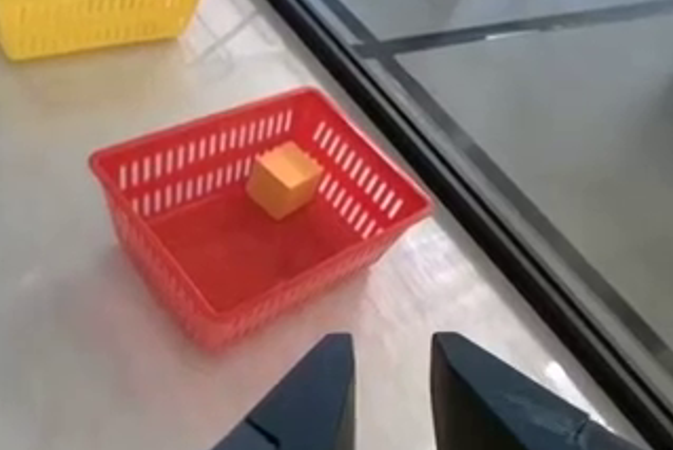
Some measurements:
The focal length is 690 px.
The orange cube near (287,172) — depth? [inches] 15.6 in.
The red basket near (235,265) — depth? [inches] 15.1 in.
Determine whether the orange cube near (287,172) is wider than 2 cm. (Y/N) Y.
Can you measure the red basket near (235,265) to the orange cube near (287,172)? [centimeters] 6.2 cm.
